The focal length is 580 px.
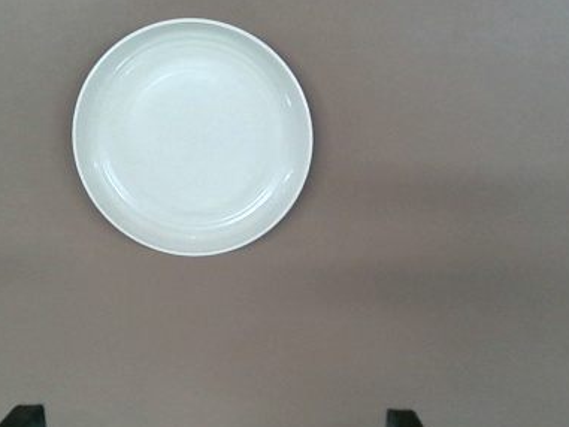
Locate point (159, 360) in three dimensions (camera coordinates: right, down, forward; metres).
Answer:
(-0.123, 0.143, 0.559)

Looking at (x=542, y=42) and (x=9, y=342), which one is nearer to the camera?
(x=542, y=42)

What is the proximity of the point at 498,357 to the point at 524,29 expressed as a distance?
1.030ft

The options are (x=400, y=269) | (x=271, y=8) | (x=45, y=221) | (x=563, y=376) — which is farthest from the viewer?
(x=563, y=376)

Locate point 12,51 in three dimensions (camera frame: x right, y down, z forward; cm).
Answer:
(-22.6, -13.4, 46.7)

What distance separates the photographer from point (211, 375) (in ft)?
1.862

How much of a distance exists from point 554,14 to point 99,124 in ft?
1.301

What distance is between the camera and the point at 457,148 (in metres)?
0.522

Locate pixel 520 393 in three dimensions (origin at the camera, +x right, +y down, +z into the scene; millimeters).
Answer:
(241, 184, 600)

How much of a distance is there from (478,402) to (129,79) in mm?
465

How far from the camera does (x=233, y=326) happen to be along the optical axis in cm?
55.4

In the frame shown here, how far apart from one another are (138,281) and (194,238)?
73mm

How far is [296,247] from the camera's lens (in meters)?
0.536

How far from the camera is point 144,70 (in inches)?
18.59

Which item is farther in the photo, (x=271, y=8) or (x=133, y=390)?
(x=133, y=390)

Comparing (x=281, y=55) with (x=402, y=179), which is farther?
(x=402, y=179)

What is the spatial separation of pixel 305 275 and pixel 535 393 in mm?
275

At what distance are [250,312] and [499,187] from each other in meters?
0.259

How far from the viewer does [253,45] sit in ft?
1.512

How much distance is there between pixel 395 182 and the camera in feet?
1.727

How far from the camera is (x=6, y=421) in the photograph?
0.135 m

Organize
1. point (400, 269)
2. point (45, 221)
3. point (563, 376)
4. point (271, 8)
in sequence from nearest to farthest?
point (271, 8) → point (45, 221) → point (400, 269) → point (563, 376)

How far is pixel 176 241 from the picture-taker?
50.9 centimetres
